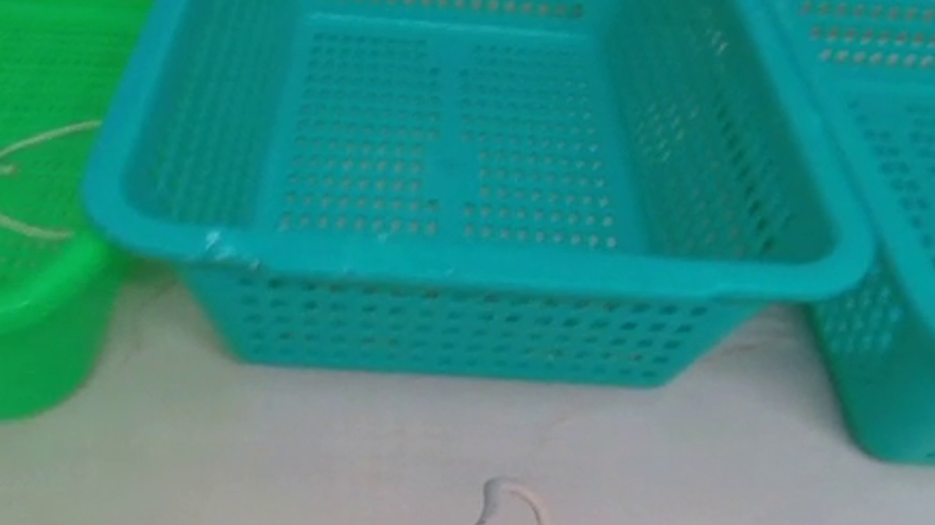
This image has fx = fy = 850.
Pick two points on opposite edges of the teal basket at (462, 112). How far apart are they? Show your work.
True size ≈ 25.8 cm
Opposite edges: (120, 87), (820, 129)
Size in pixels = √((820 - 120)² + (129 - 87)²) = 701 px
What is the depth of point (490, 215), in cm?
42.3
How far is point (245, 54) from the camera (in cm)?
41.8
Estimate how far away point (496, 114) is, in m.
0.48
